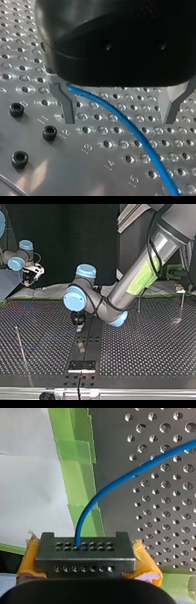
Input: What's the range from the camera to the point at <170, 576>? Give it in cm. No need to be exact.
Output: 37cm
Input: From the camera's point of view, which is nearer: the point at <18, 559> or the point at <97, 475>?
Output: the point at <97, 475>
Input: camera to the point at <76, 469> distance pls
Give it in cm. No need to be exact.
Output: 30cm
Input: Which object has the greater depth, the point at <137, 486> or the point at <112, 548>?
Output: the point at <137, 486>
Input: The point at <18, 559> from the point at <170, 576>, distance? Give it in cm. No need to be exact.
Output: 68cm
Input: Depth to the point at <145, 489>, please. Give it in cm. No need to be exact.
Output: 29cm
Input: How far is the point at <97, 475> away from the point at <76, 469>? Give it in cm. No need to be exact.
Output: 2cm
